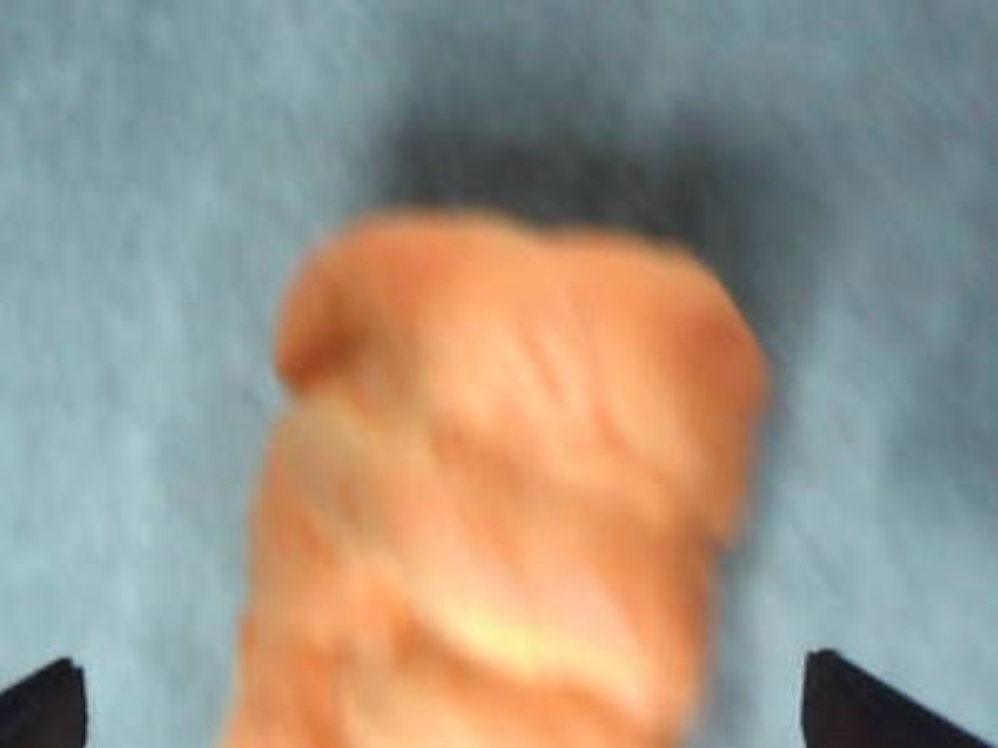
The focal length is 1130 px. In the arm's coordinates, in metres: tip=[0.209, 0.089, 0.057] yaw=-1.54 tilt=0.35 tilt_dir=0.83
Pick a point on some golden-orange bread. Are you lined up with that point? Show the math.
Golden-orange bread: at (485, 628)
Where the gripper would land: (453, 692)
Gap right in the image ≈ 0.005 m
Gap up in the image ≈ 0.010 m
Image right, in the arm's axes = (cos(yaw), sin(yaw)) = (cos(-1.54), sin(-1.54)) = (0.031, -1.000)
Image up, in the arm's axes = (-sin(yaw), cos(yaw)) = (1.000, 0.031)
Move = gap right * image right + gap up * image up = 0.005 * (0.031, -1.000) + 0.010 * (1.000, 0.031) = (0.010, -0.005) m
New position = tip + move = (0.209, 0.089) + (0.010, -0.005) = (0.219, 0.084) m
Length of the move = sqrt(0.010^2 + (-0.005)^2) = 0.011 m
Lined up (within 0.02 m)? 0.011 < 0.02, so yes
